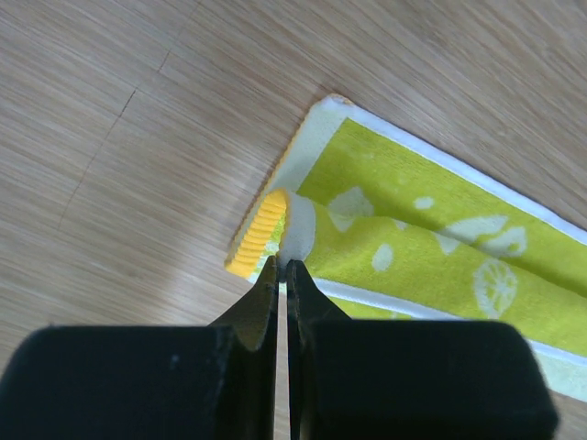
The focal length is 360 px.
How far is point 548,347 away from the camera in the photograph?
10.16 inches

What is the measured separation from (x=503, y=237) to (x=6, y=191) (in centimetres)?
28.1

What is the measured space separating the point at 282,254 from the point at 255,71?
0.083 metres

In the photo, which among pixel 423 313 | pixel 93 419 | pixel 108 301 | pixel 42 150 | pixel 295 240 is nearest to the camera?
pixel 93 419

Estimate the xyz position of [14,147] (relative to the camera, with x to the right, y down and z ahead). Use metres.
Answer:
(-0.143, -0.038, 0.182)

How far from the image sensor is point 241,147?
0.181 m

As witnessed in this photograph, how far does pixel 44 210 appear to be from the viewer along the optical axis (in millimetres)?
202

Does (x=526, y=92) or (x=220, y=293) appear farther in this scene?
(x=220, y=293)

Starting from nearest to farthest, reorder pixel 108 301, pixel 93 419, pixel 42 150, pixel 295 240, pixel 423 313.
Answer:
pixel 93 419, pixel 295 240, pixel 42 150, pixel 423 313, pixel 108 301

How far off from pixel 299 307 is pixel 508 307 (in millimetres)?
194

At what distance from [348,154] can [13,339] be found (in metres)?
0.280

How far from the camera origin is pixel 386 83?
164mm

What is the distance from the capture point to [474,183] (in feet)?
0.616

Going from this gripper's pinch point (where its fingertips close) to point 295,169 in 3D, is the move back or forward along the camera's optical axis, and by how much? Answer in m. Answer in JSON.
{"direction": "forward", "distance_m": 0.034}

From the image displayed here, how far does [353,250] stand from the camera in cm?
19.3

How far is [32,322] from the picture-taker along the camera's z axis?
0.255 meters

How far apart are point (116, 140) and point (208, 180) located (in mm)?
49

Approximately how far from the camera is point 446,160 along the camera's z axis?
18.1cm

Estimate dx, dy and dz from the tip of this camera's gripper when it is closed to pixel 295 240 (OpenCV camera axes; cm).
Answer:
(0.4, -1.0, 0.3)

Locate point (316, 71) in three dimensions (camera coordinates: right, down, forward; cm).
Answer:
(1.0, -6.7, 16.1)

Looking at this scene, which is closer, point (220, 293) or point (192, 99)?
point (192, 99)

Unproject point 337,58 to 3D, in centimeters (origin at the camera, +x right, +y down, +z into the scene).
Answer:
(1.9, -7.2, 15.8)

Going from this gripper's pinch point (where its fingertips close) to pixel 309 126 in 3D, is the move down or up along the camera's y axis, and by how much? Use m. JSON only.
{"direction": "up", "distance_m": 0.064}

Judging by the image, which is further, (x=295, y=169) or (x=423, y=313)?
(x=423, y=313)

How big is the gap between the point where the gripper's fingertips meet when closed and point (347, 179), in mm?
63

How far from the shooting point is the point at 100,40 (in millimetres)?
155
